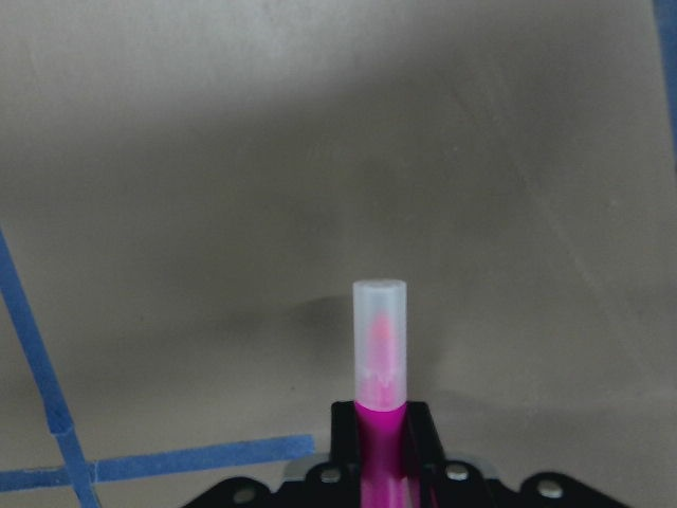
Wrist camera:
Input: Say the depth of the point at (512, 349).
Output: Roughly 7 inches.
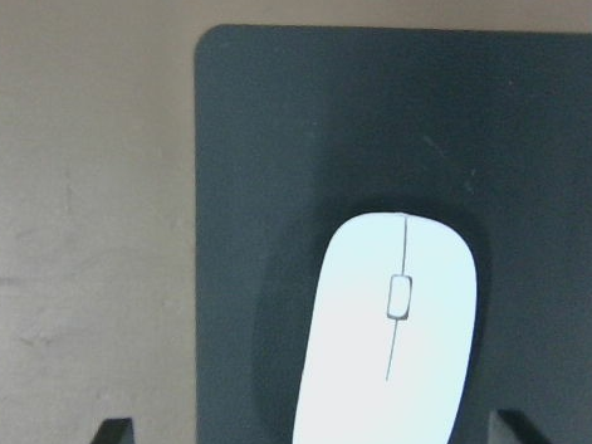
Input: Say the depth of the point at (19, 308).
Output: Roughly 9 inches.
